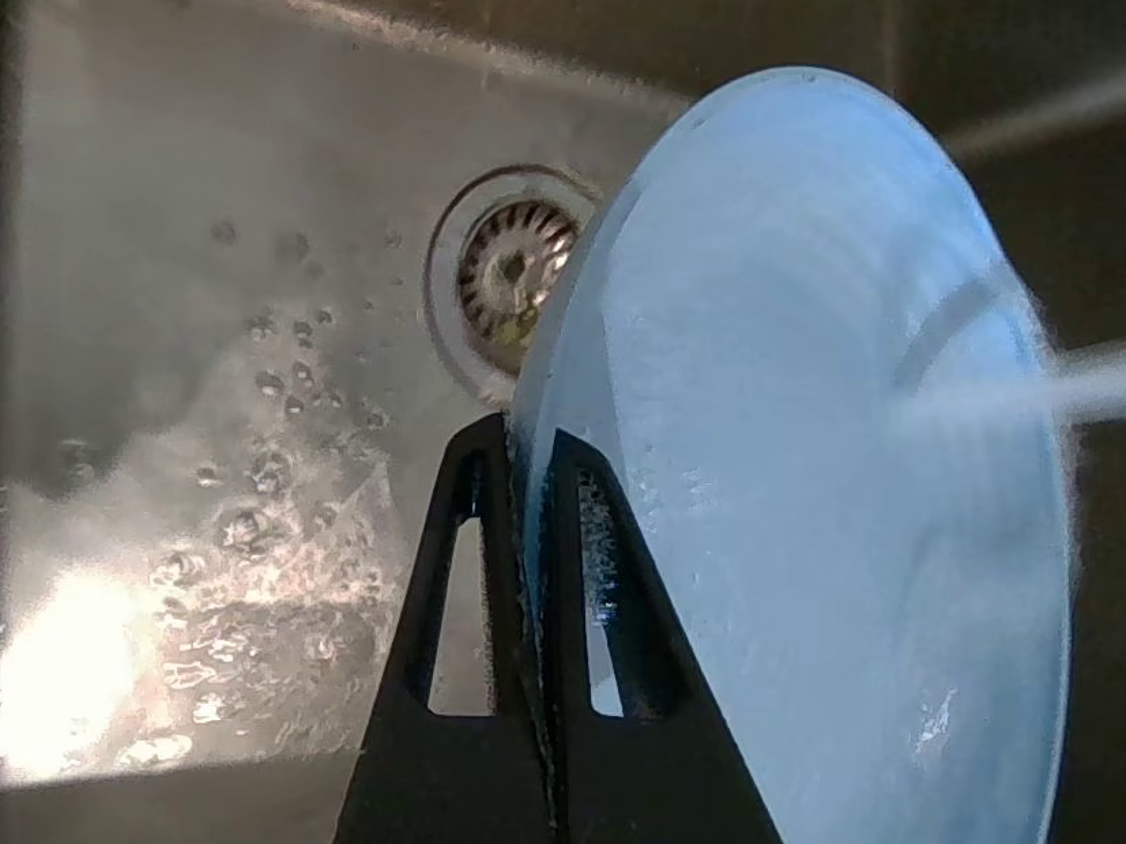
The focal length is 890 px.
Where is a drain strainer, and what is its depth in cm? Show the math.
Location: (515, 217)
Edge pixels: (449, 367), (539, 167)
Apparent size = sqrt((539 - 449)**2 + (367 - 167)**2) = 219 px
Actual size ~ 10.5 cm
Distance from the camera = focal length * actual size / apparent size = 890 * 10.5 / 219 = 42.7 cm
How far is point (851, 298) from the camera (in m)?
0.190
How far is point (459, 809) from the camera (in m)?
0.077
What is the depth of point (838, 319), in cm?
19.0
